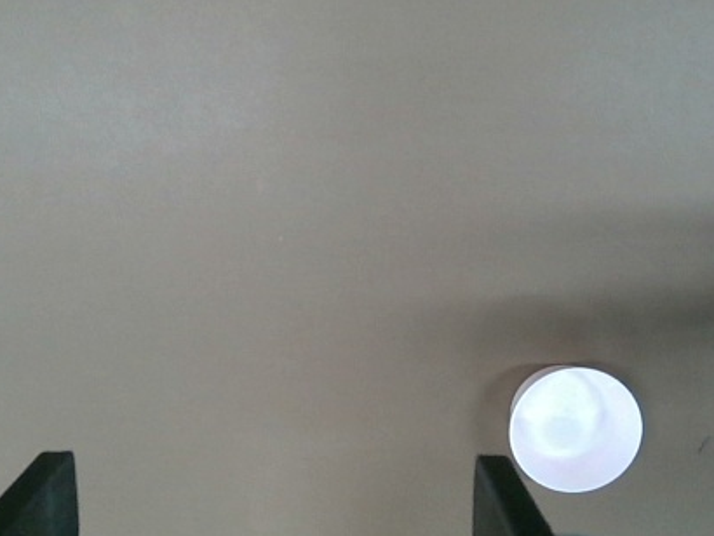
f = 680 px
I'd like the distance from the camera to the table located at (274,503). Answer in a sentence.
Along the camera's viewing axis, the table located at (274,503) is 0.680 m out.
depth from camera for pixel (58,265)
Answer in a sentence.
Relative to the camera, pixel (58,265) sits at a depth of 0.636 m.
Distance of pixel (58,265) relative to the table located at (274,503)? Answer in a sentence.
The Euclidean distance from the table located at (274,503) to pixel (58,265) measures 0.318 m.
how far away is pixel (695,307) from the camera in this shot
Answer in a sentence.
The range from the camera to pixel (695,307) is 0.649 m.
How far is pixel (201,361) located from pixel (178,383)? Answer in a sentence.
The distance separating pixel (201,361) and pixel (178,383) is roughly 0.033 m.
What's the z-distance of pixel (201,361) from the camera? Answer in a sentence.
Judging by eye, pixel (201,361) is 0.654 m from the camera.
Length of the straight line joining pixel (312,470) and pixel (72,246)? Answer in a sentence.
Going straight from pixel (312,470) to pixel (72,246) covers 0.321 m.
